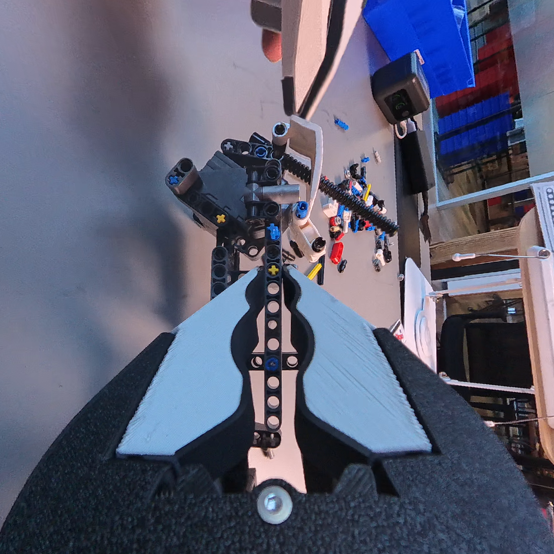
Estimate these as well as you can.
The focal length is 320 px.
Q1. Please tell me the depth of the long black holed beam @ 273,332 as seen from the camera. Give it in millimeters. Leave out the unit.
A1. 133

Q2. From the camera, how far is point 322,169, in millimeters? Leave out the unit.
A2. 328

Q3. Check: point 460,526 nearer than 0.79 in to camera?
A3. No.

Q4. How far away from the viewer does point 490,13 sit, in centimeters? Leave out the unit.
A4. 430.3

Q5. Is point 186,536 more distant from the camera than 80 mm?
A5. No.

